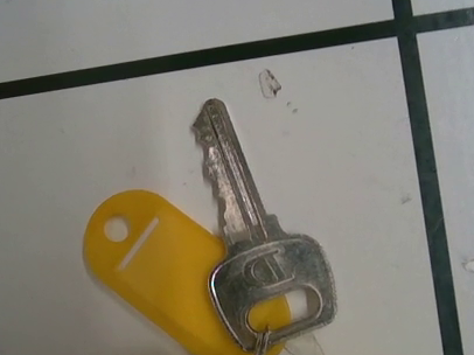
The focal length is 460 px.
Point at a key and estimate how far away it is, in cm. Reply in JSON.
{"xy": [270, 260], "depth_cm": 9.7}
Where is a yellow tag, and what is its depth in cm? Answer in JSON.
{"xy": [161, 265], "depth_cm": 9.9}
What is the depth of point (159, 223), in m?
0.099
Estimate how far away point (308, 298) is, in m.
0.096
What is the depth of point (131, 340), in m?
0.100
